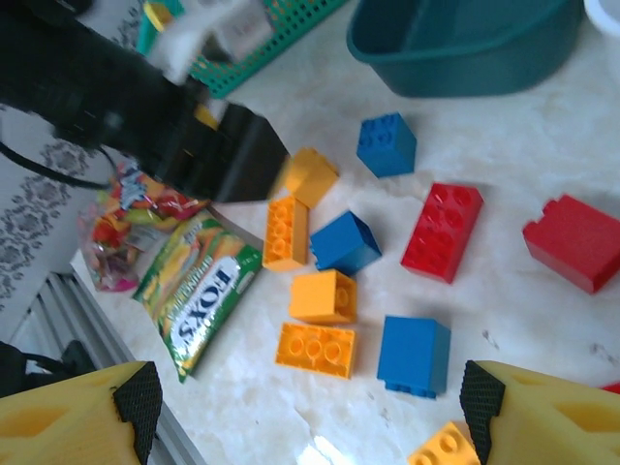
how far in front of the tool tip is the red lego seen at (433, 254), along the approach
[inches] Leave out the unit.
5.7

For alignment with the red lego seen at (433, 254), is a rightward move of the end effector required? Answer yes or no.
yes

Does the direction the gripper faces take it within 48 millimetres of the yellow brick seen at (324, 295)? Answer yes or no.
no

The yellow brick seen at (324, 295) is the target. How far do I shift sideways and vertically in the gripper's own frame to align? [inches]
right: 0.4, then down: 3.2

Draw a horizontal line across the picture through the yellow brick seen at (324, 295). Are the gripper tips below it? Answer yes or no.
yes

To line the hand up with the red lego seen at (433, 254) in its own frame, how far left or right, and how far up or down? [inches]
right: 3.1, then down: 1.7

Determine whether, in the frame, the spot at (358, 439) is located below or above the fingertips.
below

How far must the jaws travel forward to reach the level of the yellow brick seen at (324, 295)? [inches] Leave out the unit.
6.1

